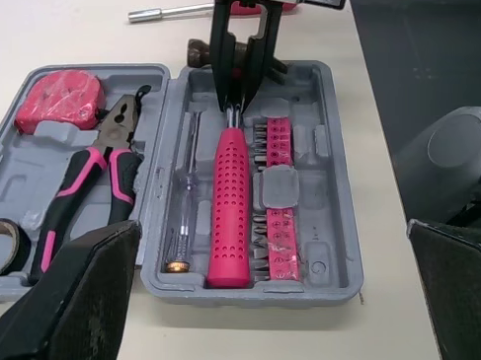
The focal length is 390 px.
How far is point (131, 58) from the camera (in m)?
0.355
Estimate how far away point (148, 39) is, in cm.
37.2
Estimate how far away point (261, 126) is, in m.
0.279
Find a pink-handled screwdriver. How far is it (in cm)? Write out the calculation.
Position in the image: (228, 209)
Edge pixels: (212, 207), (249, 207)
Size in pixels = 249 − 212 = 37 px
Physical size ≈ 2.2 cm
Distance = focal length × physical size ÷ size in pixels = 390 × 2.2 ÷ 37 = 23.2 cm
